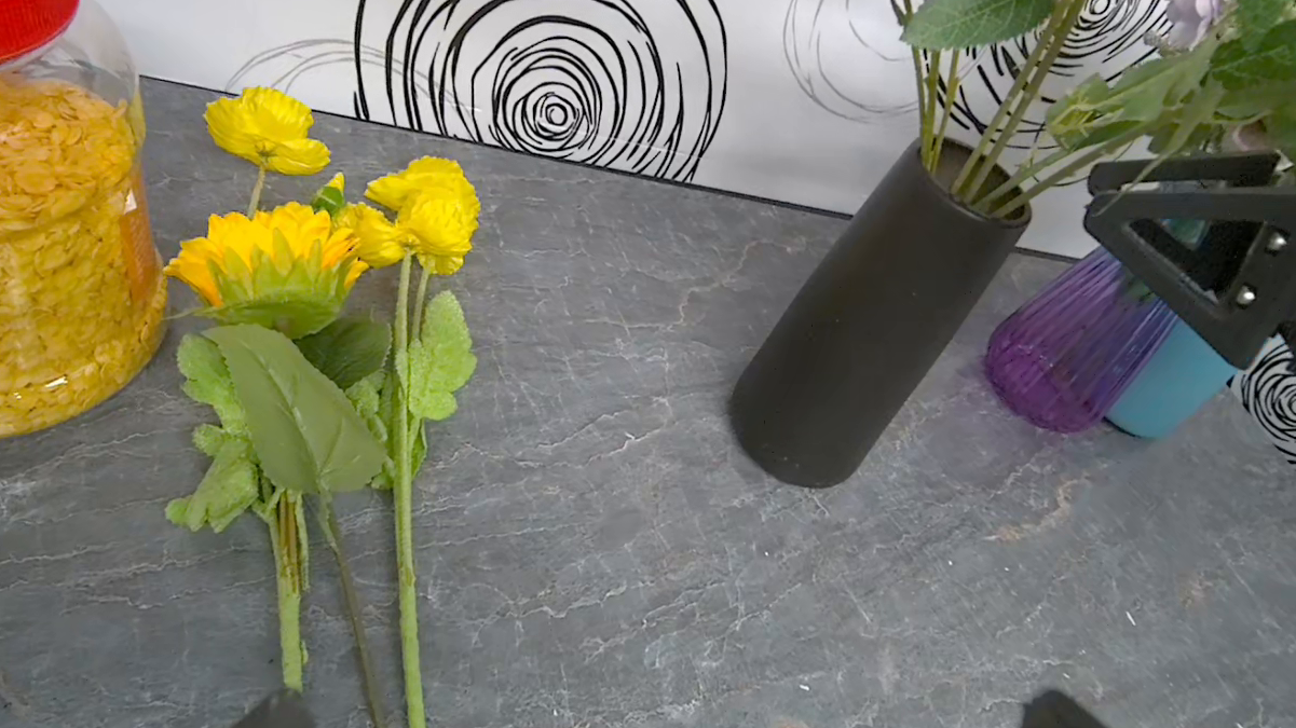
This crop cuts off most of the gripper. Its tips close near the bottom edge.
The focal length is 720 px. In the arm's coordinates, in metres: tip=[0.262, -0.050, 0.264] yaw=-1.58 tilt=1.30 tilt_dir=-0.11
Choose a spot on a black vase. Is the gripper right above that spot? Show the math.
Black vase: at (874, 316)
Going straight down, the gripper lands: below the image
Offset right in the image ≈ 0.158 m
Offset up in the image ≈ 0.237 m
Image right, in the arm's axes = (cos(yaw), sin(yaw)) = (cos(-1.58), sin(-1.58)) = (-0.009, -1.000)
Image up, in the arm's axes = (-sin(yaw), cos(yaw)) = (1.000, -0.009)
Move = offset right × image right + offset up × image up = 0.158 × (-0.009, -1.000) + 0.237 × (1.000, -0.009) = (0.236, -0.160) m
Goal = tip + move = (0.262, -0.050) + (0.236, -0.160) = (0.498, -0.210) m
Distance to move = √(0.236² + (-0.160)²) = 0.285 m
Lined up (within 0.02 m)? 0.285 ≥ 0.02, so no
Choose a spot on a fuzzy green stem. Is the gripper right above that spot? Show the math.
Fuzzy green stem: at (407, 550)
Going straight down, the gripper lands: below the image
Offset right in the image ≈ -0.045 m
Offset up in the image ≈ 0.146 m
Image right, in the arm's axes = (cos(yaw), sin(yaw)) = (cos(-1.58), sin(-1.58)) = (-0.009, -1.000)
Image up, in the arm's axes = (-sin(yaw), cos(yaw)) = (1.000, -0.009)
Move = offset right × image right + offset up × image up = -0.045 × (-0.009, -1.000) + 0.146 × (1.000, -0.009) = (0.146, 0.044) m
Goal = tip + move = (0.262, -0.050) + (0.146, 0.044) = (0.408, -0.006) m
Distance to move = √(0.146² + 0.044²) = 0.152 m
Lined up (within 0.02 m)? 0.152 ≥ 0.02, so no
